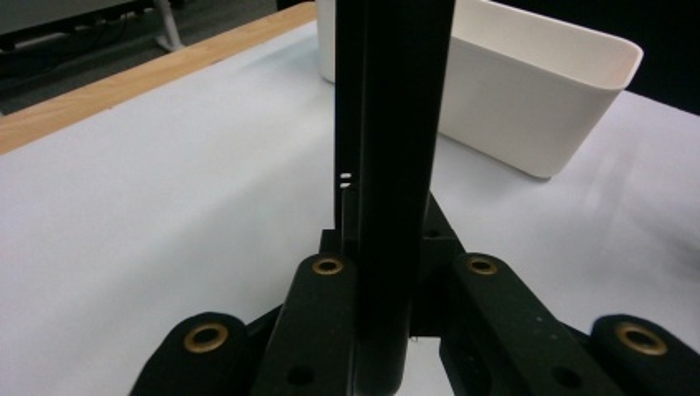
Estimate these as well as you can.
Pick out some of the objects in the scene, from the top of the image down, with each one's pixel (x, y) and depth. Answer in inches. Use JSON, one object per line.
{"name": "gray metal leg", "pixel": [170, 40], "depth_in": 64.3}
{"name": "white plastic bin", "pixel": [324, 58], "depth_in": 14.9}
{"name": "white plastic bin", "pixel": [524, 89], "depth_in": 10.5}

